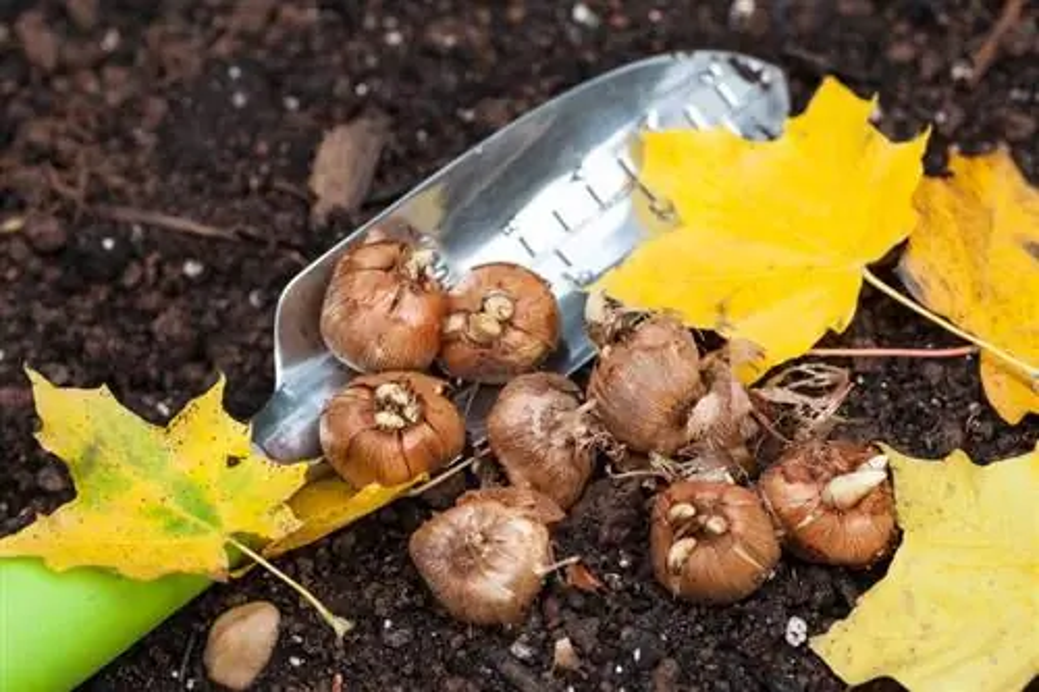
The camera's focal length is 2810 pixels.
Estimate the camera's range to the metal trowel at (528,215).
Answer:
727 millimeters.
